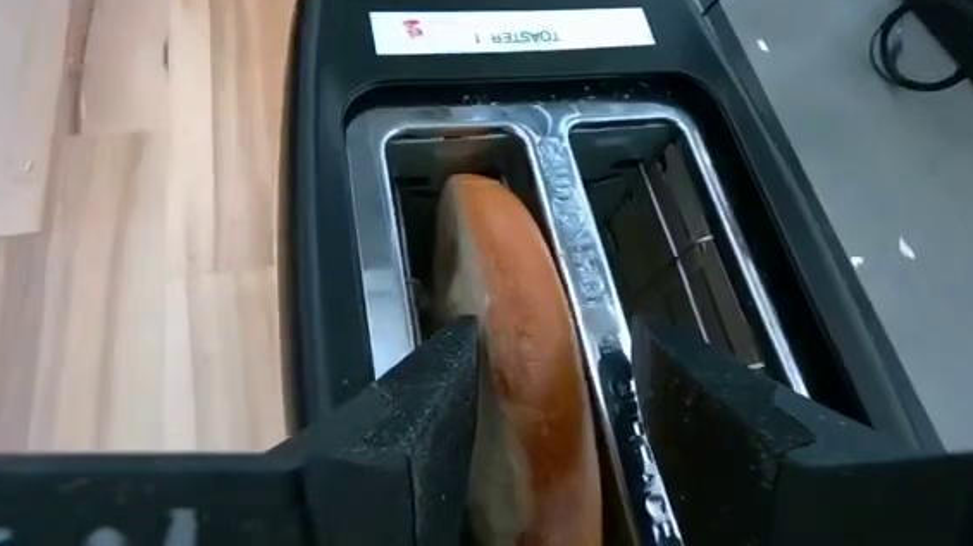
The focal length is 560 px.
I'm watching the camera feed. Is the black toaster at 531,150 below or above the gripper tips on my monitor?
above

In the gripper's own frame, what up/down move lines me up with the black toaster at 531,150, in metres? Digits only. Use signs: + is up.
0.028

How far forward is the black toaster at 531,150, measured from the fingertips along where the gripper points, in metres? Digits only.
0.037

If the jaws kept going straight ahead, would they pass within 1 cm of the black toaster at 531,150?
no

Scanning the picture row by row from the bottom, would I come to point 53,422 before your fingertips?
yes

